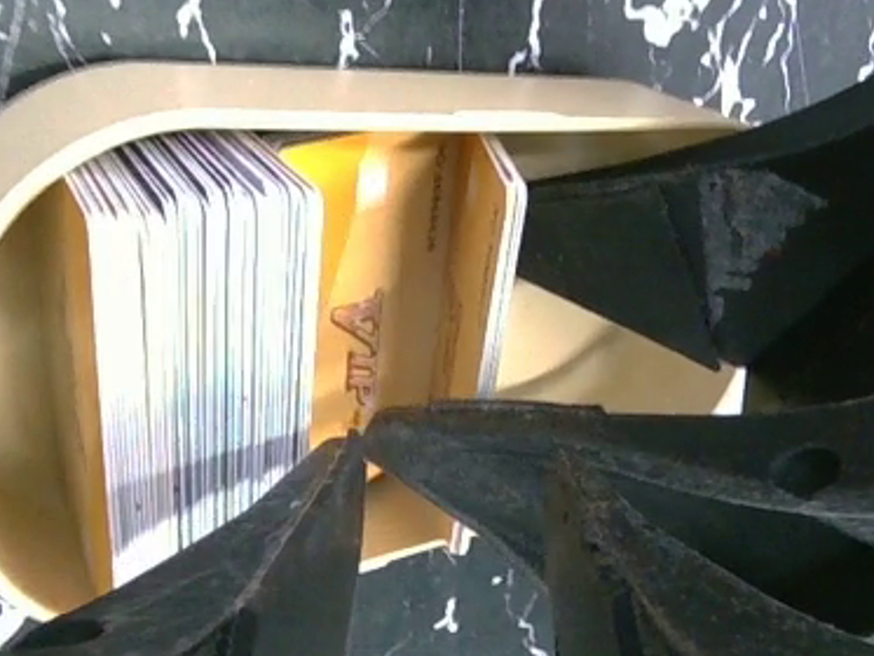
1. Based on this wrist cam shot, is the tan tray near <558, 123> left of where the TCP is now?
No
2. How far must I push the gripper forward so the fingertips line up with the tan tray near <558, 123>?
~0.060 meters
